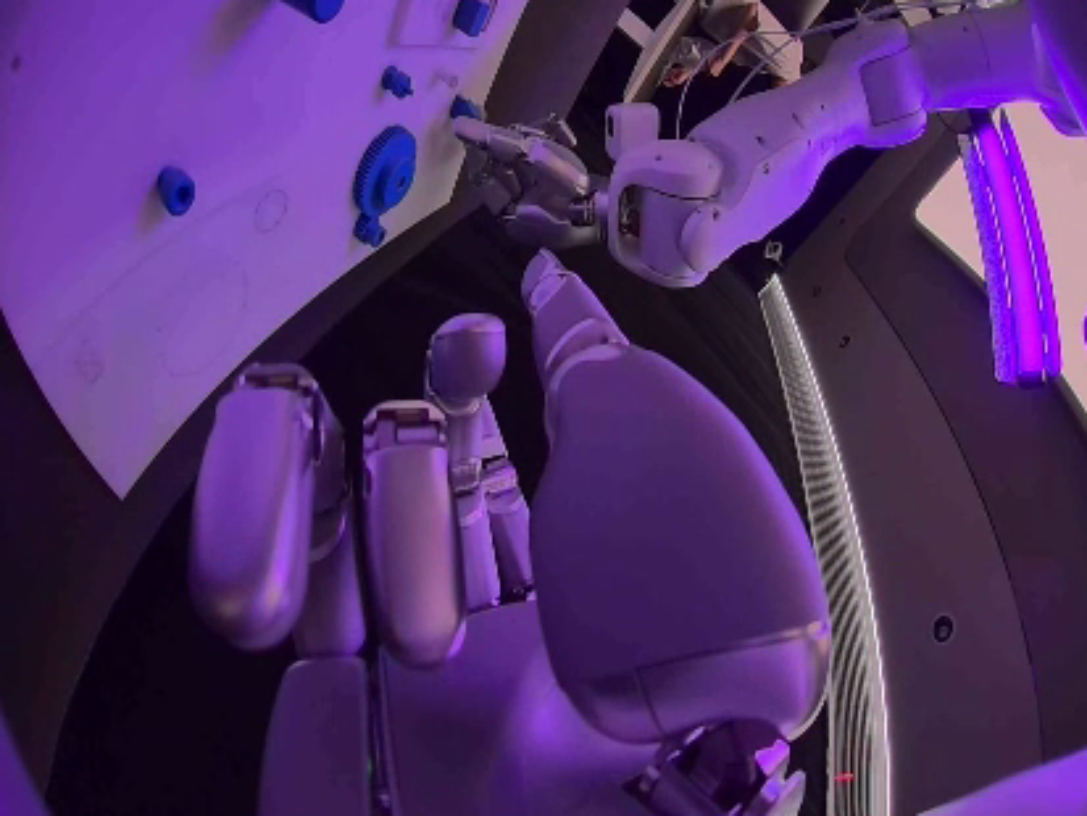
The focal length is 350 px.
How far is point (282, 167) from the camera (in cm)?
14.2
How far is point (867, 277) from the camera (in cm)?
162.3
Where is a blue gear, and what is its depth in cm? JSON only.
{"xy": [385, 169], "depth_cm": 22.0}
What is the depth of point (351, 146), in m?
0.19
